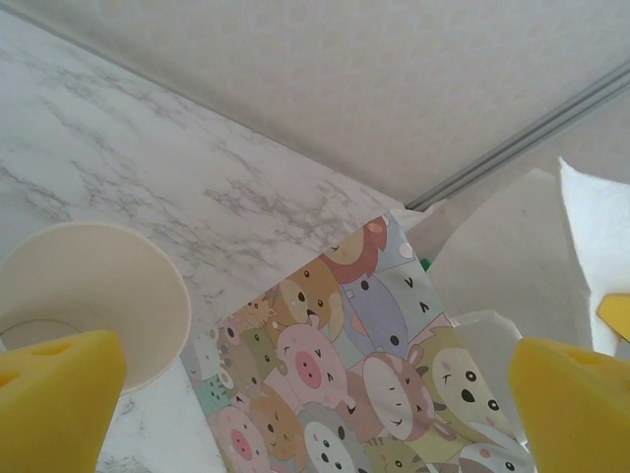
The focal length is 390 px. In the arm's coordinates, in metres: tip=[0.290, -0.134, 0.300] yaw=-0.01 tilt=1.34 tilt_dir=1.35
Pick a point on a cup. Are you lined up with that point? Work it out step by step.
Cup: pixel (80, 276)
Going straight down, the gripper lands: below the picture
Offset right in the picture ≈ -0.044 m
Offset up in the picture ≈ 0.081 m
Picture right, in the arm's axes = (cos(yaw), sin(yaw)) = (cos(-0.01), sin(-0.01)) = (1.000, -0.010)
Picture up, in the arm's axes = (-sin(yaw), cos(yaw)) = (0.010, 1.000)
Move = offset right * picture right + offset up * picture up = -0.044 * (1.000, -0.010) + 0.081 * (0.010, 1.000) = (-0.043, 0.081) m
New position = tip + move = (0.290, -0.134) + (-0.043, 0.081) = (0.247, -0.053) m
Distance to move = sqrt((-0.043)^2 + 0.081^2) = 0.092 m
Lined up (within 0.02 m)? 0.092 >= 0.02, so no
